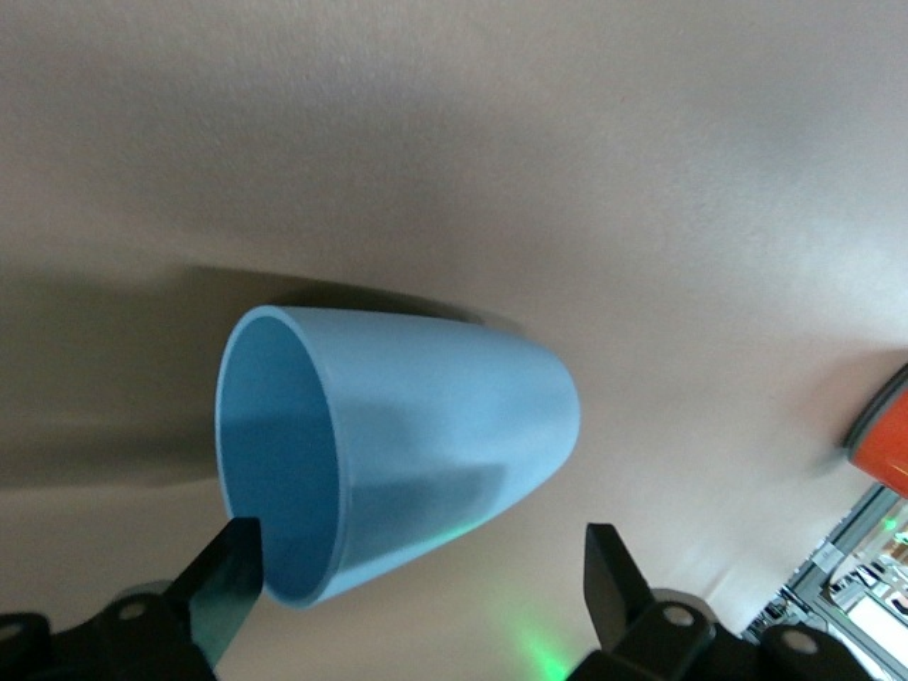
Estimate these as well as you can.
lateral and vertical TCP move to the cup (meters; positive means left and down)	(-0.002, -0.042)
